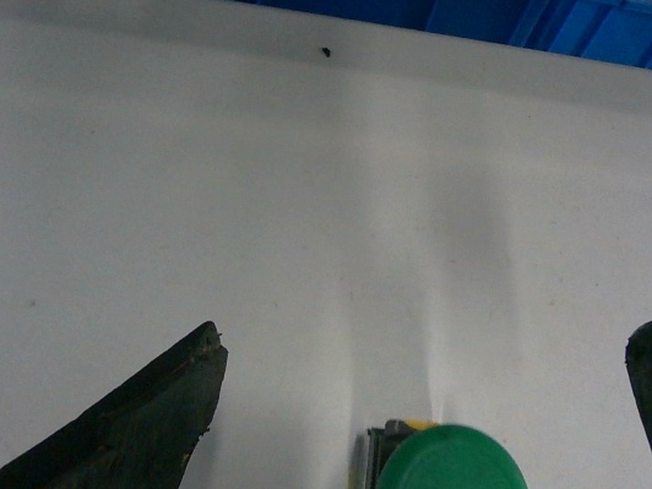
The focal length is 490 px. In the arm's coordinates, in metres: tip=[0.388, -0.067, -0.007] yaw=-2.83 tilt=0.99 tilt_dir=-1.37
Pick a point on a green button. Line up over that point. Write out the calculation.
Green button: at (449, 470)
Spot straight below the gripper: (364, 399)
Gap right in the image ≈ 0.011 m
Gap up in the image ≈ -0.025 m
Image right, in the arm's axes = (cos(yaw), sin(yaw)) = (cos(-2.83), sin(-2.83)) = (-0.952, -0.307)
Image up, in the arm's axes = (-sin(yaw), cos(yaw)) = (0.307, -0.952)
Move = gap right × image right + gap up × image up = 0.011 × (-0.952, -0.307) + (-0.025) × (0.307, -0.952) = (-0.018, 0.020) m
New position = tip + move = (0.388, -0.067) + (-0.018, 0.020) = (0.370, -0.047) m
Distance to move = √((-0.018)² + 0.020²) = 0.027 m
Lined up already (within 0.02 m)? 0.027 ≥ 0.02, so no
